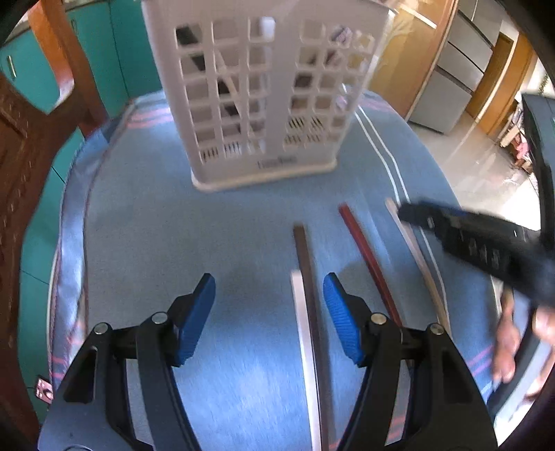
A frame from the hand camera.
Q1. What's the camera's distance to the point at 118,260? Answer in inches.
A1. 5.5 inches

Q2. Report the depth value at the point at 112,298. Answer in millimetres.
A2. 125 millimetres

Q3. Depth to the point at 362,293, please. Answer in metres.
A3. 0.145 metres

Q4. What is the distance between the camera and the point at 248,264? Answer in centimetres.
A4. 15.3 centimetres

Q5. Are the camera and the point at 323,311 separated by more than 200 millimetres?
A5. no

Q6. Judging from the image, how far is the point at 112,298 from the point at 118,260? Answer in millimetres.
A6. 32 millimetres

